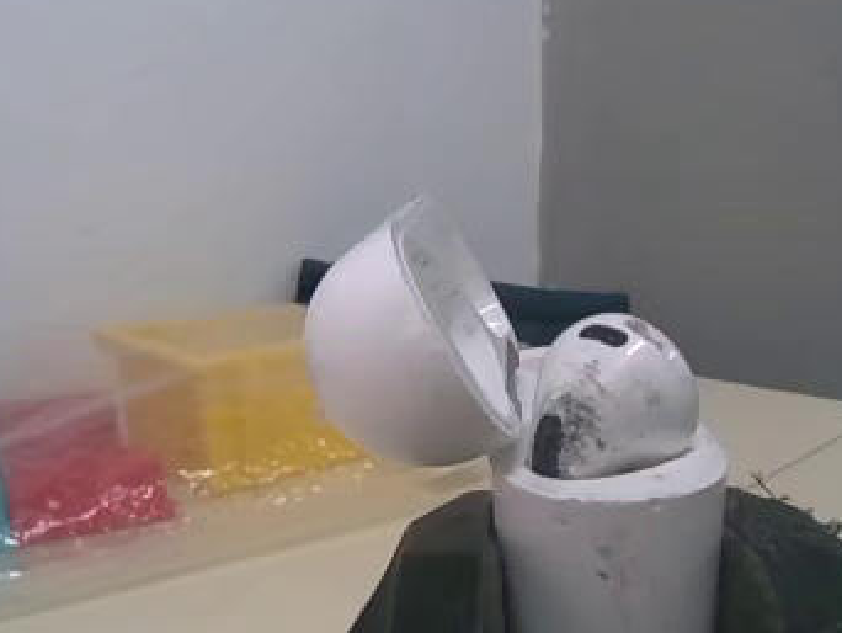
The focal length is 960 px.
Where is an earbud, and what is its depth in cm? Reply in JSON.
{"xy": [616, 387], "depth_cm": 7.7}
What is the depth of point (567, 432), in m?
0.08
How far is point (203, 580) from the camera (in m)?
0.39
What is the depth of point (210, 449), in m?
0.50
